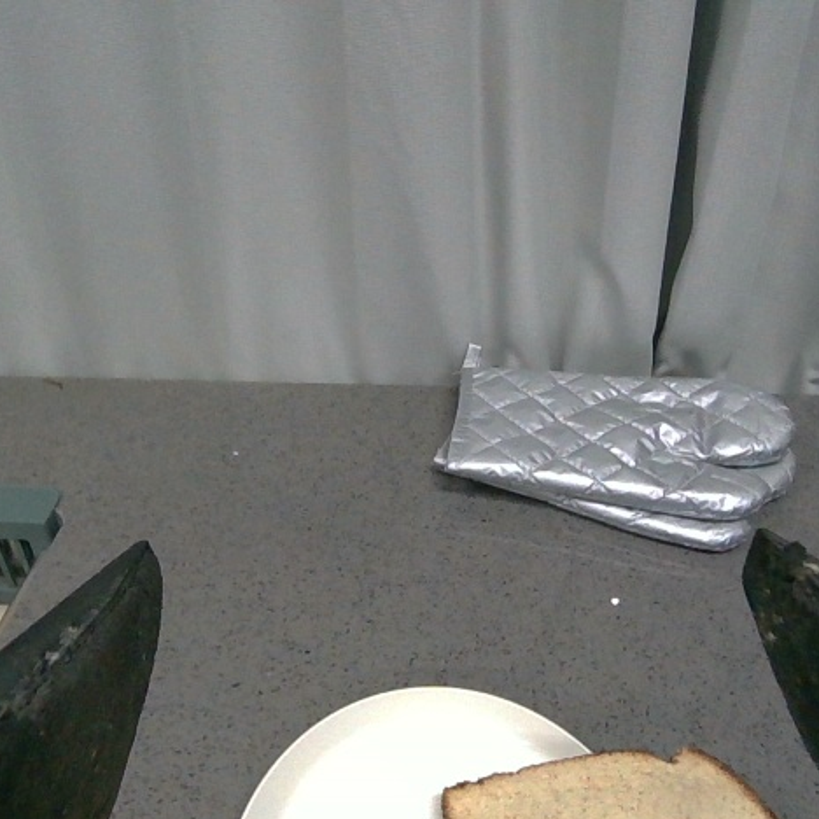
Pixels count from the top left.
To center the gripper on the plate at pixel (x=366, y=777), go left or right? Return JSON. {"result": "left"}
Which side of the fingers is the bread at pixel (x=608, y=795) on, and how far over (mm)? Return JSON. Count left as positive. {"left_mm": -91}
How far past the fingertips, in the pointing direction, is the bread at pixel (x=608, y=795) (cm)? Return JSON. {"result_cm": 10.5}
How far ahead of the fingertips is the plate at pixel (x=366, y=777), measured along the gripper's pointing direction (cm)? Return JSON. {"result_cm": 13.0}
